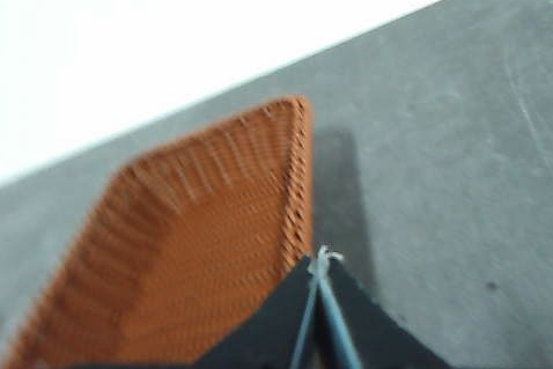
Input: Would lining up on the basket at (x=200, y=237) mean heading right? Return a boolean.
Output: false
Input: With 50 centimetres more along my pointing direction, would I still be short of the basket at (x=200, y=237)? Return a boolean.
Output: false
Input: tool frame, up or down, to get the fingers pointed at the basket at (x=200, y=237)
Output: down
